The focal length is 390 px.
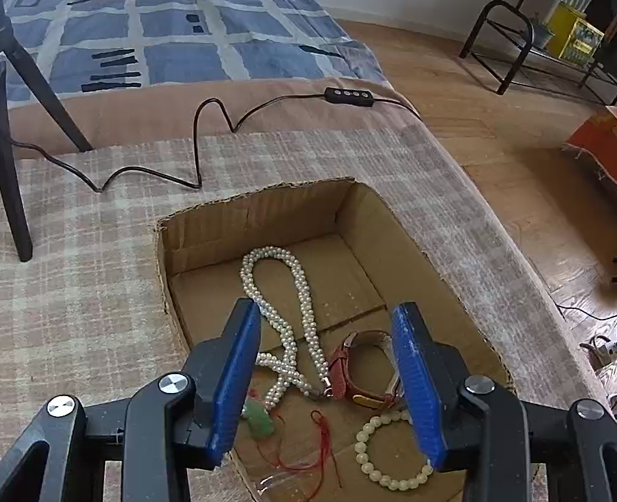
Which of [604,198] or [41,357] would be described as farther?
[604,198]

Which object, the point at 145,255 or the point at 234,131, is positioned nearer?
the point at 145,255

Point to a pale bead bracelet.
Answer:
[392,454]

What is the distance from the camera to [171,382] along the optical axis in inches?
3.11

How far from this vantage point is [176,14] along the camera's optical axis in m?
0.571

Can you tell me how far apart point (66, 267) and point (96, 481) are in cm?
24.4

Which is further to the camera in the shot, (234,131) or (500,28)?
(500,28)

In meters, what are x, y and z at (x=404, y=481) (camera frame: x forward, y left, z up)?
(0.218, -0.061, -0.155)

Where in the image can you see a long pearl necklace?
(289, 313)

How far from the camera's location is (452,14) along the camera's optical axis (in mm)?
1648

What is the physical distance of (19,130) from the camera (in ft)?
1.029

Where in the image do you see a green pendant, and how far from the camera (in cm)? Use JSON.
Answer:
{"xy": [259, 420], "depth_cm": 22.8}

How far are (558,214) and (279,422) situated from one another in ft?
3.914

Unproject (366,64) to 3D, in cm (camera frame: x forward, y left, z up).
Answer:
(59.4, -9.6, 31.2)

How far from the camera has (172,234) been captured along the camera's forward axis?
0.248 metres

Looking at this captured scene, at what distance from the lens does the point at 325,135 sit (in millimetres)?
419

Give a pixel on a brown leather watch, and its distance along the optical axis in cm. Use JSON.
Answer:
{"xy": [364, 372], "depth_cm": 27.0}

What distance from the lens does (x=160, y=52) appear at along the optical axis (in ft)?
1.577

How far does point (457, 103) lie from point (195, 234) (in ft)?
4.406

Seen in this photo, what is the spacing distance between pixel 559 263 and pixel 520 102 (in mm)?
1009

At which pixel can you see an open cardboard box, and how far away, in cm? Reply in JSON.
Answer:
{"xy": [191, 256], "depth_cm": 27.3}

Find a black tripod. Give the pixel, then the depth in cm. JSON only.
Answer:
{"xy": [0, 143], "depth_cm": 20.7}

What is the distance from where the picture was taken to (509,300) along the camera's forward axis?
1.117ft
